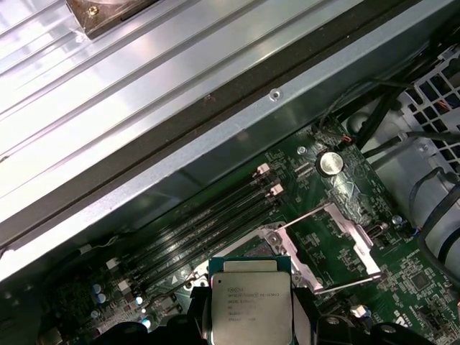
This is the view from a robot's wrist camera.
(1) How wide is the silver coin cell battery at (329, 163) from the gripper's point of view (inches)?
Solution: 0.9 inches
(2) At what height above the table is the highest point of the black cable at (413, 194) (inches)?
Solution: 1.2 inches
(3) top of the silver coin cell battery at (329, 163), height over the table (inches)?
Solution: 0.7 inches
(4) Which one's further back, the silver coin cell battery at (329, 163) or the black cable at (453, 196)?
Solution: the silver coin cell battery
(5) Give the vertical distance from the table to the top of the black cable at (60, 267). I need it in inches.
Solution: 2.7 inches
